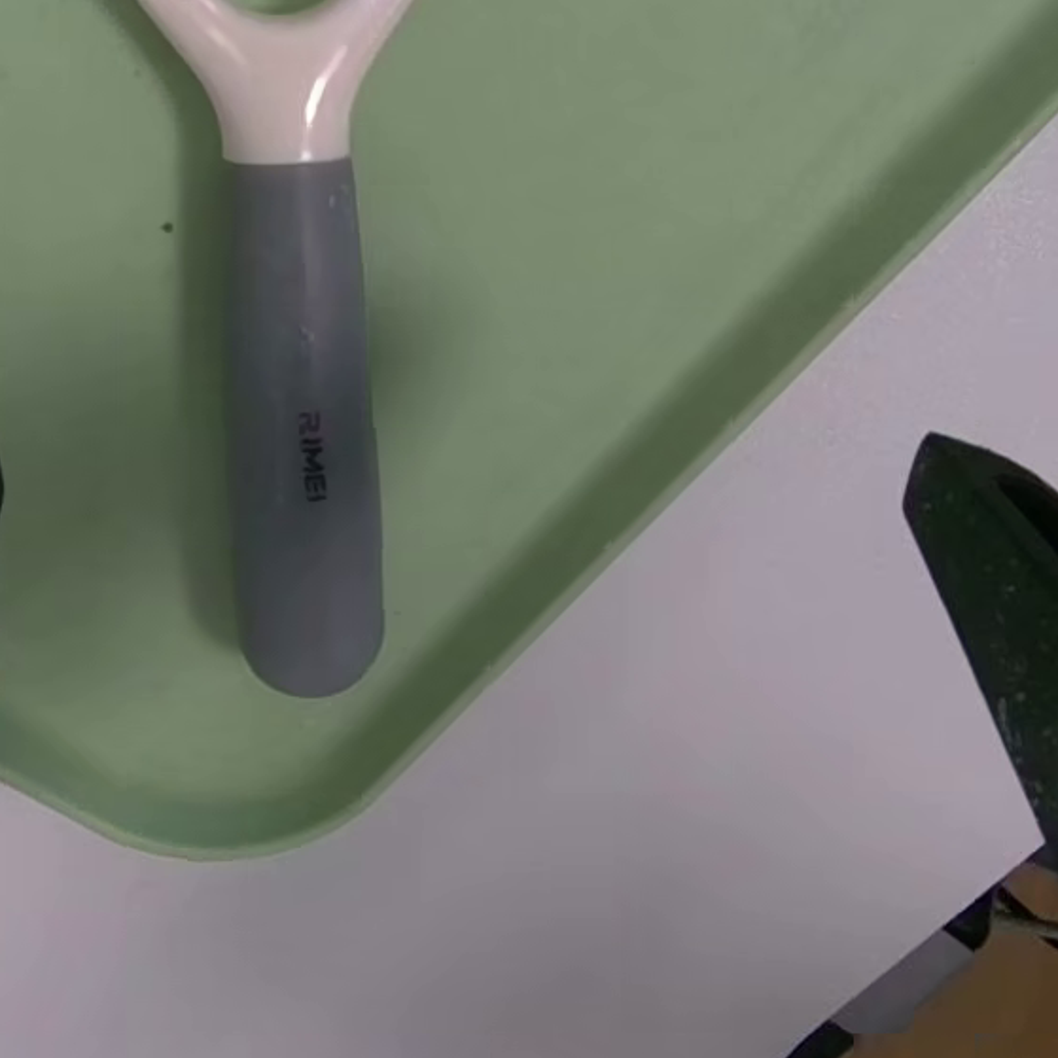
**Question:** If rows were numbered upward starting from the bottom edge, which of the peeler or the grey handle would be in a higher-numbered row?
**Answer:** The peeler

**Question:** If someone blew on the peeler from the side facing away from the middle of the photo, which way would it drift in the image, right or left?
**Answer:** Right

